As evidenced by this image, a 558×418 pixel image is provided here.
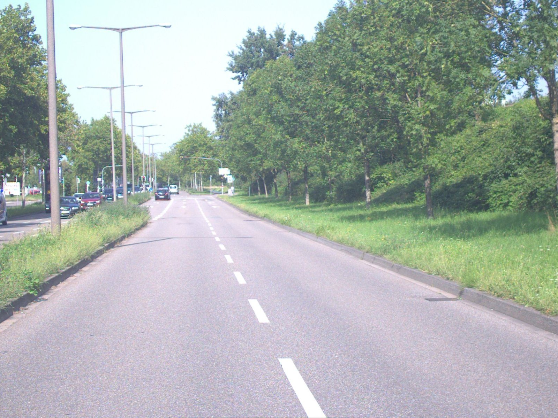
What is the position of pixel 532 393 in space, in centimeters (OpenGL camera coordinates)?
(197, -143, -933)

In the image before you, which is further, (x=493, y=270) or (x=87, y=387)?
(x=493, y=270)

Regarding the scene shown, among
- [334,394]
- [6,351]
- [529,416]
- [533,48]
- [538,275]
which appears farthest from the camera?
[533,48]

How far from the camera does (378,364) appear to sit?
35.5 ft

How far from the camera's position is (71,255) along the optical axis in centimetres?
2209

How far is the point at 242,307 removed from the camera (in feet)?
52.9

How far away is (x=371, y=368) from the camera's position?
10.5 meters

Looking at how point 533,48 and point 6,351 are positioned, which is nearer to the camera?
point 6,351

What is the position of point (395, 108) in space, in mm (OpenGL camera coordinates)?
(4318, 3724, -44343)

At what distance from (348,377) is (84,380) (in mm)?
2191

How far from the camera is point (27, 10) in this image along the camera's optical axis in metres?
78.7

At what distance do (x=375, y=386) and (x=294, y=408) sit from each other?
1.21m

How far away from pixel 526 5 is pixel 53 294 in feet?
42.1

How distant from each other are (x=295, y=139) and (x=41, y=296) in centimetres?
5378

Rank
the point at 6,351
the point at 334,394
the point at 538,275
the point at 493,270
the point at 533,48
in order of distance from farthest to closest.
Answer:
the point at 533,48, the point at 493,270, the point at 538,275, the point at 6,351, the point at 334,394

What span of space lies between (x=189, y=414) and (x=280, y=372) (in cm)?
206

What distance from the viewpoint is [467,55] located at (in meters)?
25.2

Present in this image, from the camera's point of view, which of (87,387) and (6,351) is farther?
(6,351)

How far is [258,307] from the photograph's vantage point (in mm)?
16021

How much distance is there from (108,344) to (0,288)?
3.26 metres

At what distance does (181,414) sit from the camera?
8.38 metres

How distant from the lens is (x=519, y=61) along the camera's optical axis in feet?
83.1

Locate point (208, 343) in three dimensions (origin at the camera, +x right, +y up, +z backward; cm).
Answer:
(-72, -137, -1227)
